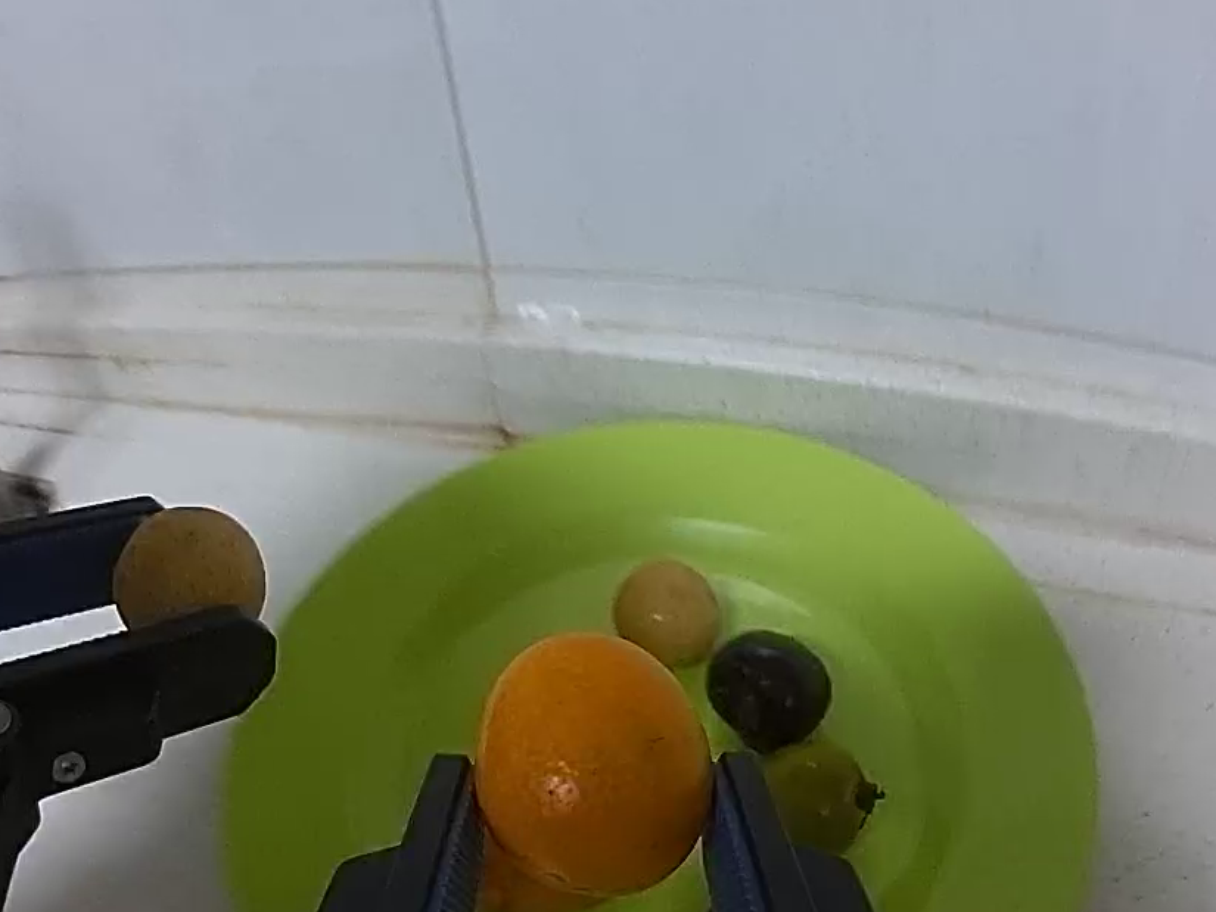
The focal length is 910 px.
Query: Which should a helper touch first if told to work through the objects from left to right in this photo, the smaller orange fruit at pixel [591, 760] or the green fruit at pixel [820, 794]? Return JSON.
Result: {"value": "the smaller orange fruit"}
Query: A hand sweeping in sideways from the right side of the frame would come level with which one first, the smaller orange fruit at pixel [591, 760] or the green fruit at pixel [820, 794]? Return JSON.
Result: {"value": "the green fruit"}
